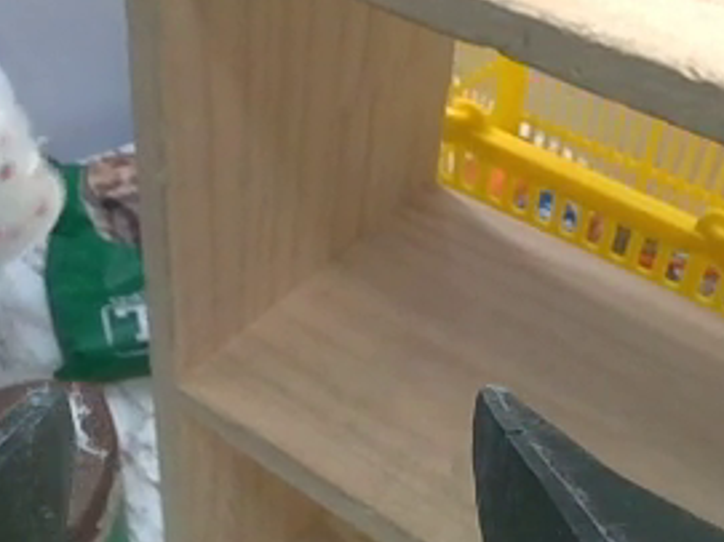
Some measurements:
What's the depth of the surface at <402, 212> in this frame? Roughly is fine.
0.54 metres

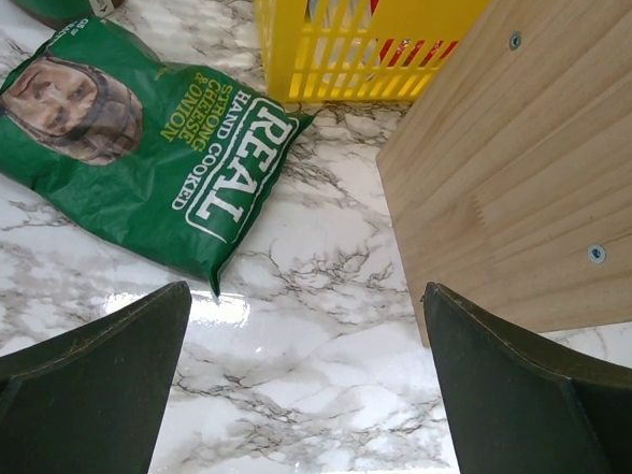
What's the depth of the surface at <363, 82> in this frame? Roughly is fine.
0.41 metres

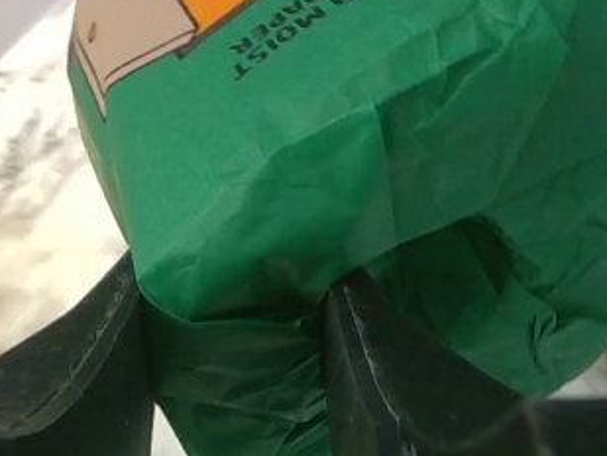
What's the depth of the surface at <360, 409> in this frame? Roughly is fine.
0.09 metres

